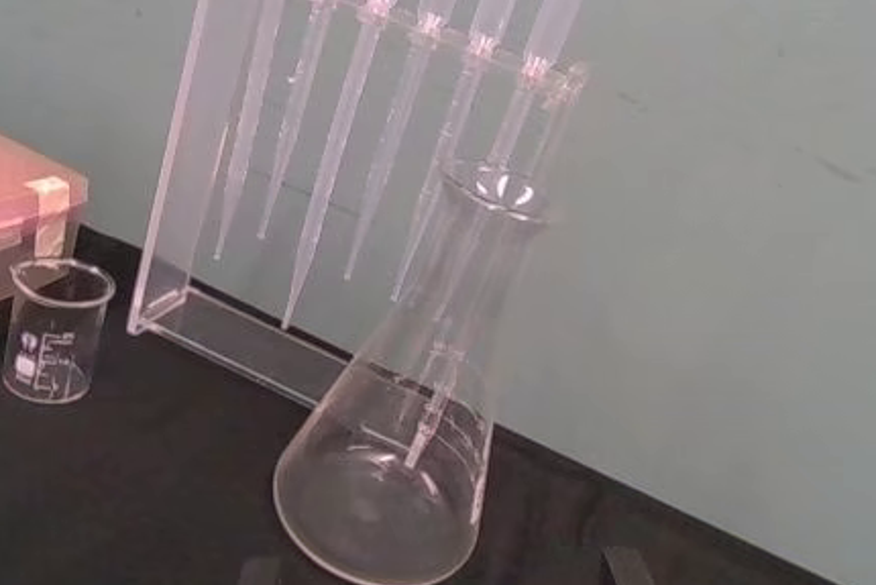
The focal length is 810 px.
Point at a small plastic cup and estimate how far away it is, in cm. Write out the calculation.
Pixel: (64, 294)
Edge pixels: (53, 401), (64, 259)
Apparent size = √((64 − 53)² + (401 − 259)²) = 142 px
True size ≈ 6.0 cm
Depth = focal length × true size / apparent size = 810 × 6.0 / 142 = 34.2 cm
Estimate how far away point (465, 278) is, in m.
0.27
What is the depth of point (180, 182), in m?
0.37
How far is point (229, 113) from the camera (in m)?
0.38
